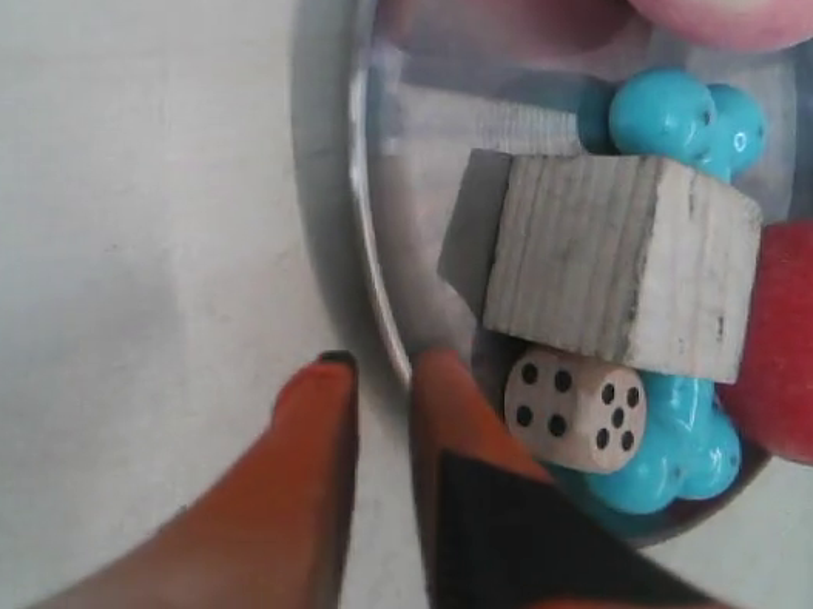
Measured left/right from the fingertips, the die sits 0.049 metres right.
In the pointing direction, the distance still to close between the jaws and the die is 0.068 metres.
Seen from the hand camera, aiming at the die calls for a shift down.
